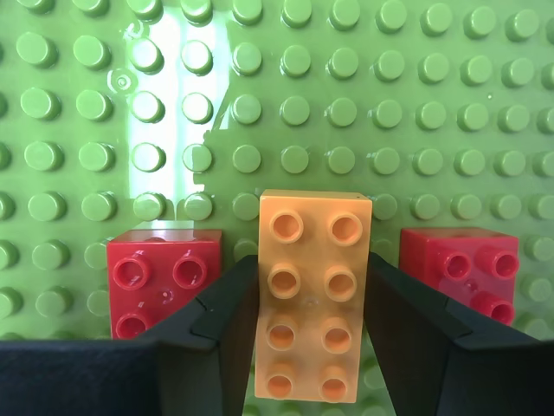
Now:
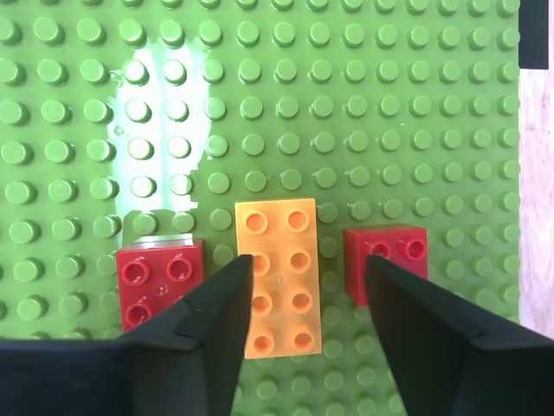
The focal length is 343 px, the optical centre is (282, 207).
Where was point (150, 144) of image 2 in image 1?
[160, 101]
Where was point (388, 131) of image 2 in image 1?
[472, 104]
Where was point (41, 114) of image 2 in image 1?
[16, 52]
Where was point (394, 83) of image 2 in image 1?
[486, 40]
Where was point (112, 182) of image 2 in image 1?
[108, 149]
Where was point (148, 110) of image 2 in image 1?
[159, 55]
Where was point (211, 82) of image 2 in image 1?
[244, 23]
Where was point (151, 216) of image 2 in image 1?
[156, 196]
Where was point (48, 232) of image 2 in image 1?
[24, 209]
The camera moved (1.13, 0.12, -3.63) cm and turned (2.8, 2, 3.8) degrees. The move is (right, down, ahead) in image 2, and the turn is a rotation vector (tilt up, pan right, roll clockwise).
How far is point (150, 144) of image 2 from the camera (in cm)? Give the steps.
Match in image 1: (160, 101)
Lens distortion: small
Corrected for the turn = (160, 101) rotated by (-2.8, -2, -3.8) degrees = (142, 126)
Parallax in y = 126 - 144 = -18 px
Pixels from centre = 126 - 207 = -81 px
Depth = (focal length * move down - pixels from centre * move ahead) / parallax = (343 * 0.12 - (-81) * (-3.63)) / (-18) = (41.16 - 294.03) / (-18) = -252.87 / (-18) = 14.0 cm
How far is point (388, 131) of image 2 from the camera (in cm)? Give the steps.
Match in image 1: (472, 104)
Lens distortion: small
Corrected for the turn = (472, 104) rotated by (-2.8, -2, -3.8) degrees = (448, 112)
Parallax in x = 448 - 388 = 60 px
Pixels from centre = 448 - 282 = 166 px
Depth = (focal length * move right - pixels from centre * move ahead) / parallax = (343 * 1.13 - 166 * (-3.63)) / 60 = (387.59 - (-602.58)) / 60 = 990.17 / 60 = 16.5 cm
